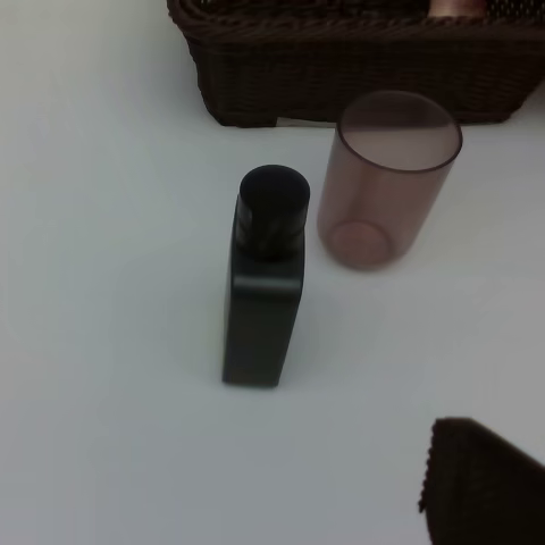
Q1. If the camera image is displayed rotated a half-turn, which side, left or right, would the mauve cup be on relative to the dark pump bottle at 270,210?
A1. left

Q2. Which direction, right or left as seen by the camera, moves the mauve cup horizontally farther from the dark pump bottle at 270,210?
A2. right

